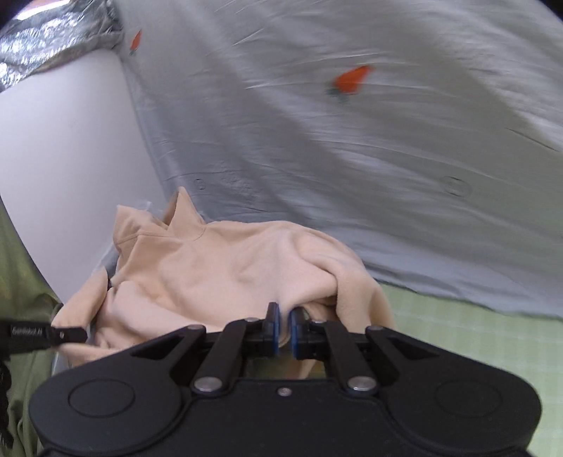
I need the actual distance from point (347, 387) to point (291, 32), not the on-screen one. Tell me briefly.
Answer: Going straight from point (347, 387) to point (291, 32) covers 35.7 cm.
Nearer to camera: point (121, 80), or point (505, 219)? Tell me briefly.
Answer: From the camera's viewpoint, the closer of point (121, 80) and point (505, 219) is point (505, 219).
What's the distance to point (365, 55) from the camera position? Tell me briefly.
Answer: The camera is separated from point (365, 55) by 22.7 cm.
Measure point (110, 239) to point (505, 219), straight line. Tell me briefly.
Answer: The distance of point (110, 239) from point (505, 219) is about 69.7 cm.
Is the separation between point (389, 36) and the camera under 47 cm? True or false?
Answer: true
